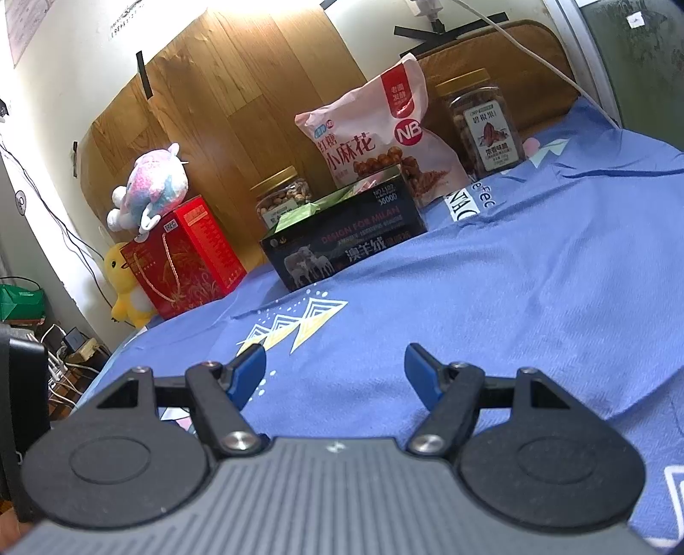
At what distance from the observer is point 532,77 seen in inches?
16.06

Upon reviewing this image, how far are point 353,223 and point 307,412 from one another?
0.231m

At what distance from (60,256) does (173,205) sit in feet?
1.680

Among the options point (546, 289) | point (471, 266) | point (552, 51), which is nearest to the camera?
point (546, 289)

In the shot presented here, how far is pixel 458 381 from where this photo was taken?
0.082 m

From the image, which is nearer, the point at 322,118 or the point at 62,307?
the point at 322,118

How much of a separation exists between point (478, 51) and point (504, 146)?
192mm

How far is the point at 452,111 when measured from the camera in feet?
1.342

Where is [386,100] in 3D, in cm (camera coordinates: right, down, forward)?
(8.3, -27.2, 44.5)

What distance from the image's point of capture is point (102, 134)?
1.926ft

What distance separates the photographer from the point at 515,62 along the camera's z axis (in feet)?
1.312

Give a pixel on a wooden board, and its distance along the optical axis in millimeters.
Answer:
(240, 106), 534 millimeters

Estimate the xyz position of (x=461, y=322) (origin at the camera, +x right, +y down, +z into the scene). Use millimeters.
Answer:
(91, 35, 211)

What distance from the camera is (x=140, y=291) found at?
640 millimetres

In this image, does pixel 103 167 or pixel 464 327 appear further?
pixel 103 167

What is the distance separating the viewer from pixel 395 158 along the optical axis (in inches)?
17.79

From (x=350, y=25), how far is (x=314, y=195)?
339 millimetres

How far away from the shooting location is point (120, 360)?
0.519 m
